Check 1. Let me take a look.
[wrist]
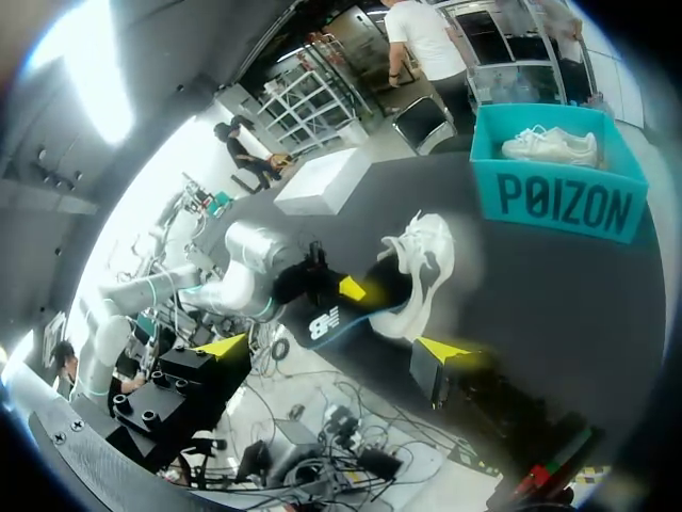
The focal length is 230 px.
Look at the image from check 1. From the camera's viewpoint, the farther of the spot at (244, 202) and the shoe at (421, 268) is the spot at (244, 202).
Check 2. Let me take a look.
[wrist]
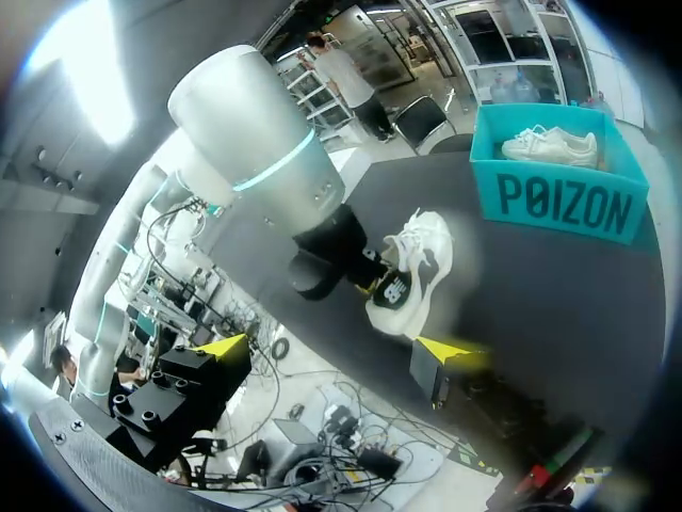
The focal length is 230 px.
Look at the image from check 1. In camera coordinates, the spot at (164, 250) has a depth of 4.6 ft.
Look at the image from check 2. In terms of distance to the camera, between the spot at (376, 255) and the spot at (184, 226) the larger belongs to the spot at (184, 226).
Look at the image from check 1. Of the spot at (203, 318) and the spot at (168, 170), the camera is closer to the spot at (203, 318).
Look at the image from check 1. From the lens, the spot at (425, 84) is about 11.1 ft away.
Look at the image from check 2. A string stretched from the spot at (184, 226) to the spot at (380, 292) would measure 14.8 ft.
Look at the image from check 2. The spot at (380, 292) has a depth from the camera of 1.2 ft.
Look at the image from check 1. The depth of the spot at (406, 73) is 12.6 ft.
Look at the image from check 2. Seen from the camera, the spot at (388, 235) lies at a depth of 1.9 ft.
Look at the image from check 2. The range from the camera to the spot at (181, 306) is 10.4 ft.
